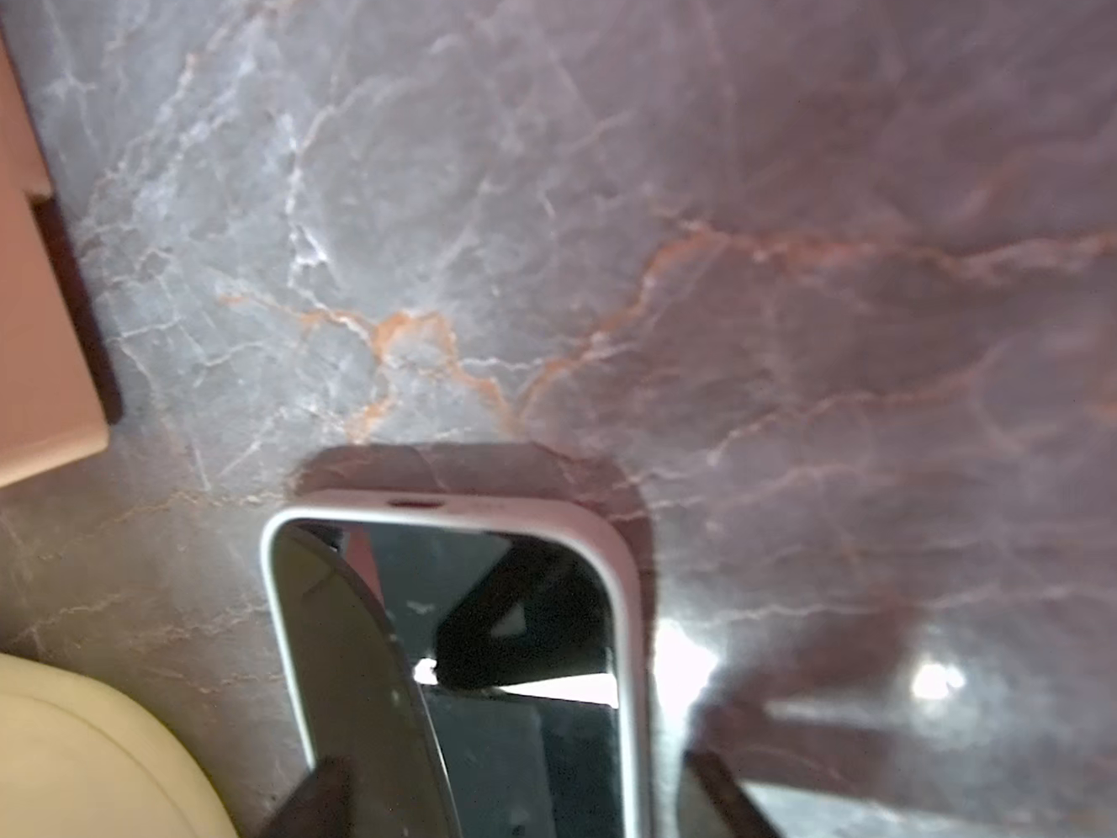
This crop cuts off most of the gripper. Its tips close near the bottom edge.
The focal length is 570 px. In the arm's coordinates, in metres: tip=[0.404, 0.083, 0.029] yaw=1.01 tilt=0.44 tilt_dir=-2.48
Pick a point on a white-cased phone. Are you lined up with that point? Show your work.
White-cased phone: pixel (478, 603)
Going straight down, the gripper lands at: (536, 744)
Error right in the picture ≈ -0.011 m
Error up in the picture ≈ 0.026 m
Picture right, in the arm's axes = (cos(yaw), sin(yaw)) = (cos(1.01), sin(1.01)) = (0.532, 0.847)
Picture up, in the arm's axes = (-sin(yaw), cos(yaw)) = (-0.847, 0.532)
Move = error right × picture right + error up × picture up = -0.011 × (0.532, 0.847) + 0.026 × (-0.847, 0.532) = (-0.028, 0.005) m
Goal = tip + move = (0.404, 0.083) + (-0.028, 0.005) = (0.376, 0.088) m
Length of the move = √((-0.028)² + 0.005²) = 0.028 m
Lined up (within 0.02 m)? 0.028 ≥ 0.02, so no
